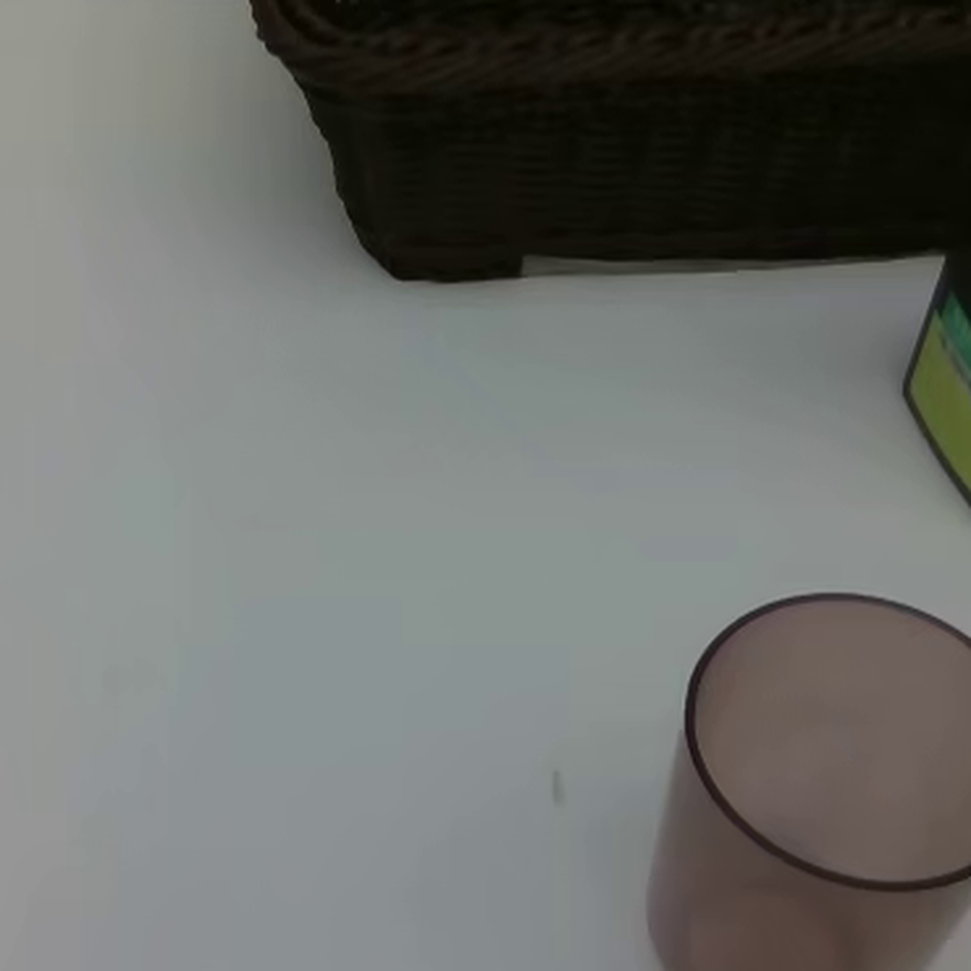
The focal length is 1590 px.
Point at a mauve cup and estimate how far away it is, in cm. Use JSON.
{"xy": [859, 759], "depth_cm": 36.0}
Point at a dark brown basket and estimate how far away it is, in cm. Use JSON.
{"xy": [510, 119], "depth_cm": 47.8}
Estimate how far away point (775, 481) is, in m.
0.483
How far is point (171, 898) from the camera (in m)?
0.390
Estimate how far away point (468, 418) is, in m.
0.498
